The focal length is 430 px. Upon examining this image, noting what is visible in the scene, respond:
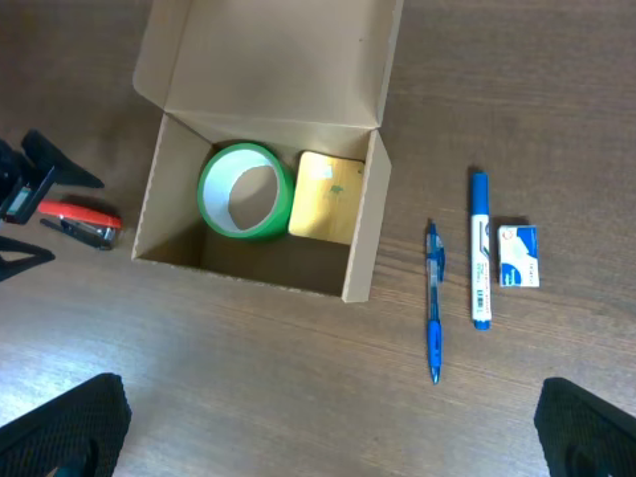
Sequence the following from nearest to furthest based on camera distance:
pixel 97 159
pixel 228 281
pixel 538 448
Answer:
pixel 538 448 < pixel 228 281 < pixel 97 159

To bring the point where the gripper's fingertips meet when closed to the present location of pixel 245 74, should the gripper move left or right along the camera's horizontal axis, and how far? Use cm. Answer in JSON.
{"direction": "left", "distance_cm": 6.4}

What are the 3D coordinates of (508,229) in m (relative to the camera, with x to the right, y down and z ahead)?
(0.167, -0.008, 0.369)

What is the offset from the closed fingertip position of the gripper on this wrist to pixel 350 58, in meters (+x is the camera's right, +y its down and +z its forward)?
(0.023, -0.176, 0.243)

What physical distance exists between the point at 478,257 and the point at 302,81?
0.699ft

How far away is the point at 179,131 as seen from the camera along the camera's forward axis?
397mm

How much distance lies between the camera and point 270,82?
0.355 meters

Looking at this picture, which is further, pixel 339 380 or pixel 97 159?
pixel 97 159

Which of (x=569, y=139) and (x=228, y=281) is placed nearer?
(x=569, y=139)

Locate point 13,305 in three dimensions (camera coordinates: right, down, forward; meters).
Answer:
(-0.369, 0.082, 0.533)

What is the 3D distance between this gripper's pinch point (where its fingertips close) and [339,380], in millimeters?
334

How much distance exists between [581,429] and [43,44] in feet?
2.298

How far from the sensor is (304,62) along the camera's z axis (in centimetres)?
34.9

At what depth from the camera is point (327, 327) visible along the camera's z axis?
0.421 m

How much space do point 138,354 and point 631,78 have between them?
0.558 meters

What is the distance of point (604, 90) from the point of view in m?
0.375

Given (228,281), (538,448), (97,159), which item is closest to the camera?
(538,448)

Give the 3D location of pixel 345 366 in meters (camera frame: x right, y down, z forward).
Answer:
(0.027, 0.123, 0.412)

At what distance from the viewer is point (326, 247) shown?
430 millimetres

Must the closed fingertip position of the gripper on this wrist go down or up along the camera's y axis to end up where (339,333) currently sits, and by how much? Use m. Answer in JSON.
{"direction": "down", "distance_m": 0.057}

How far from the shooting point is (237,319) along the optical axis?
449 mm

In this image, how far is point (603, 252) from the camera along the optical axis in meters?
0.361

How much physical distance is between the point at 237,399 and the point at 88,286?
8.80 inches

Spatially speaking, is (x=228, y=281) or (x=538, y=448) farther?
(x=228, y=281)

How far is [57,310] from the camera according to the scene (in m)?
0.513

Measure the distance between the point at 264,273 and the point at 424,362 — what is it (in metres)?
0.180

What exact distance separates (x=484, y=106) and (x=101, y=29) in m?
0.473
